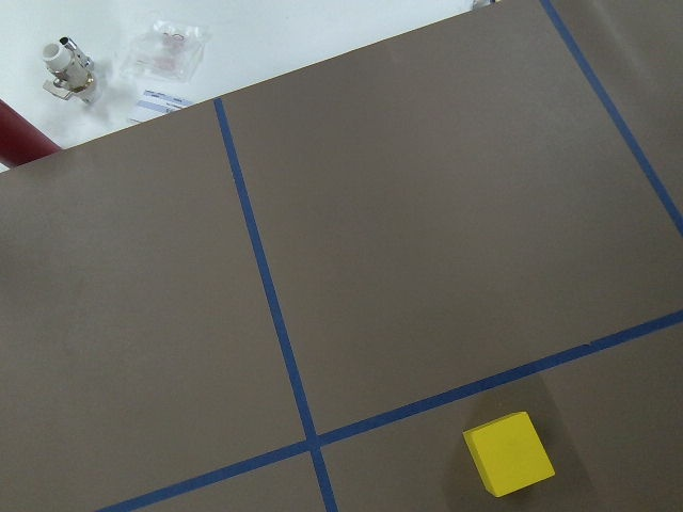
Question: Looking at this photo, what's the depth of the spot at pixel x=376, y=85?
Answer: 22.3 in or so.

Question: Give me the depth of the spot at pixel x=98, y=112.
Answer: Around 27.4 in.

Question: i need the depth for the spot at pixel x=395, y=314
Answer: 19.1 in.

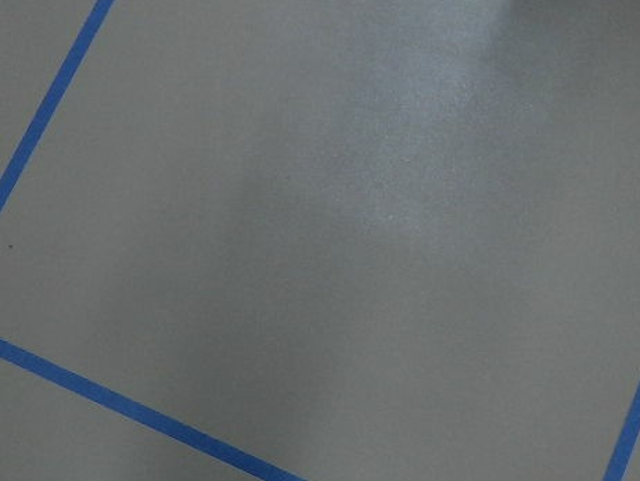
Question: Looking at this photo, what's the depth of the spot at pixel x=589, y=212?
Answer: 15.7 in or so.

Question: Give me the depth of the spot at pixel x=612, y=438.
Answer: Around 14.9 in.

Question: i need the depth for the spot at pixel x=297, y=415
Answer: 14.6 in.

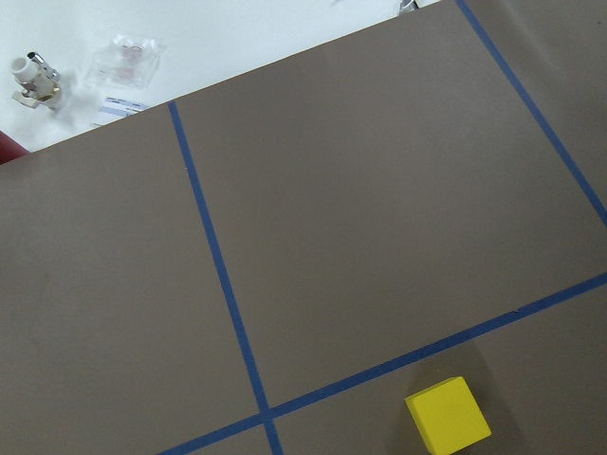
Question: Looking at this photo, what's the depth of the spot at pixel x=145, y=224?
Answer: 20.4 in or so.

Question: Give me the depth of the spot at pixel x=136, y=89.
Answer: Around 26.9 in.

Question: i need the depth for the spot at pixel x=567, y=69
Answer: 20.8 in.

